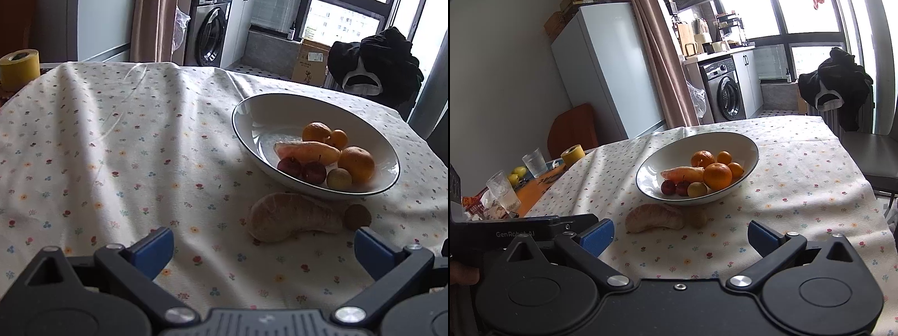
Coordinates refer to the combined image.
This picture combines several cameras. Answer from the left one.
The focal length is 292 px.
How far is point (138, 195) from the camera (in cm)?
24.5
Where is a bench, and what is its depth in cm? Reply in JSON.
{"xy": [112, 154], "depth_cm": 27.5}
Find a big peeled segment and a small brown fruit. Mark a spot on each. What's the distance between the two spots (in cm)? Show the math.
Big peeled segment: pixel (294, 222), depth ≈ 24.4 cm
Small brown fruit: pixel (357, 215), depth ≈ 26.8 cm
Difference across the image ≈ 6.4 cm
Depth difference = 26.8 - 24.4 = 2.4 cm
Total distance = √(difference across the image² + depth difference²) = √(6.4² + 2.4²) = 6.8 cm
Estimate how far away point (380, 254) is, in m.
0.10
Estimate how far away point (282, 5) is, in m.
2.57
